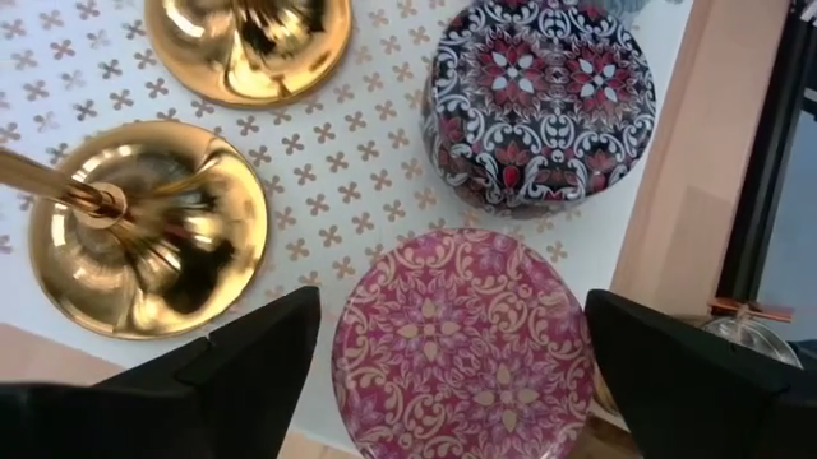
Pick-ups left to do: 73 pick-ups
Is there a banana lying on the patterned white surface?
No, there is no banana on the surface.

What's the move from fingertips to the dark patterned round tin at (543, 103), per gripper axis, in centimetres?
2.3 centimeters right / 5.1 centimeters up / 1.3 centimeters forward.

Estimate the sideways and vertical offset of the bases at (146, 242) from the gripper's line of sight. I need it in centimetres.
8.5 centimeters left / 1.4 centimeters up.

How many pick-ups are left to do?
There are 73 pick-ups left to do.

Please estimate how far the bases at (146, 242) lies ahead of the gripper tips along its pointing axis. I need it in centimetres.
~1.1 centimeters.

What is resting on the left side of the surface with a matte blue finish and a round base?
The round-based objects on the left are shiny gold, not matte blue.

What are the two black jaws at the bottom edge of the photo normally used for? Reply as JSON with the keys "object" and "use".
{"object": "black gripper jaws", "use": "grasping and holding objects"}

